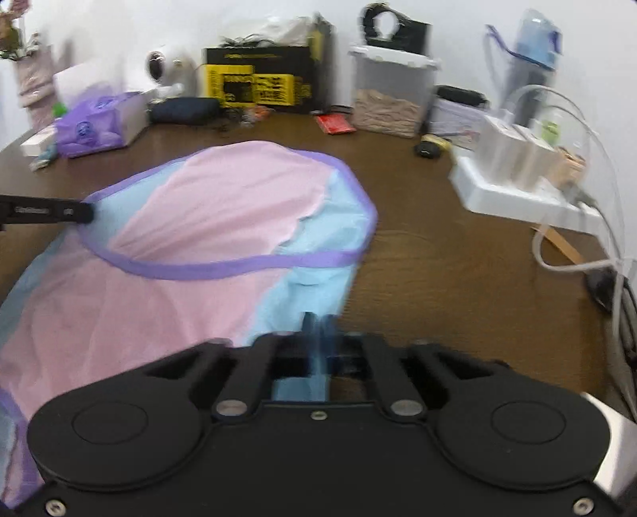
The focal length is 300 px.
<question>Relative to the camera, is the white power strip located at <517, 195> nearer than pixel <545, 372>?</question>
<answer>nope</answer>
